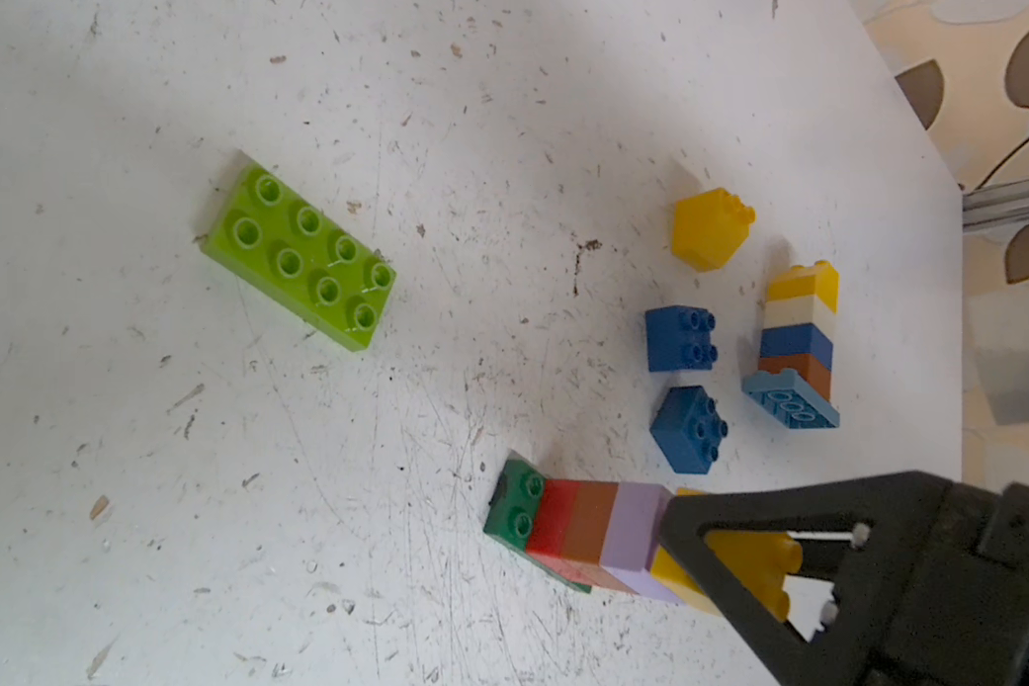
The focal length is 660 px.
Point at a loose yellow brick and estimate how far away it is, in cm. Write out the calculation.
Location: (710, 228)
Edges: (676, 204), (738, 248)
Size in the image = √((738 − 676)² + (248 − 204)²) = 76 px
Physical size ≈ 4.2 cm
Depth = focal length × physical size / size in the image = 660 × 4.2 / 76 = 36.5 cm
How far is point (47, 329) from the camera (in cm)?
18.3
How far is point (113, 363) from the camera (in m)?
0.192
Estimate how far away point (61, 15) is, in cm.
19.2
